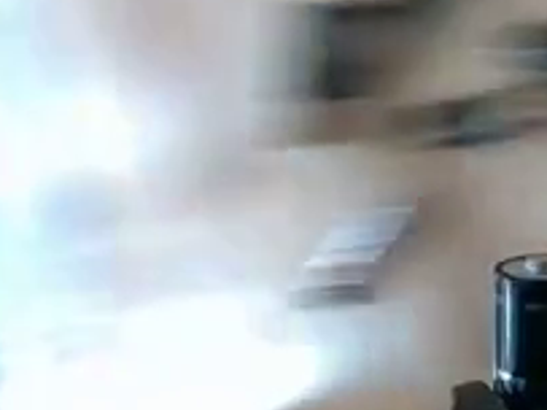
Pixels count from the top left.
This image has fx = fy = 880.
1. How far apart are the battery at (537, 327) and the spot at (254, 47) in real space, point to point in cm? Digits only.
26
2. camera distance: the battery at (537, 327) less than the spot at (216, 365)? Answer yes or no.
Yes.
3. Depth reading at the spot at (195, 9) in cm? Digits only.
36
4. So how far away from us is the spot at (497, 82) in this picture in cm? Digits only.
26
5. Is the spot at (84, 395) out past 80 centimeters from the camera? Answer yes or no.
No.
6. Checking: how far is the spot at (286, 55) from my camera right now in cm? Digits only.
33
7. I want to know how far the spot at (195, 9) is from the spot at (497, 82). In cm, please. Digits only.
15
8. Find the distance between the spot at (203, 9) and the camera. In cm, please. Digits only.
36
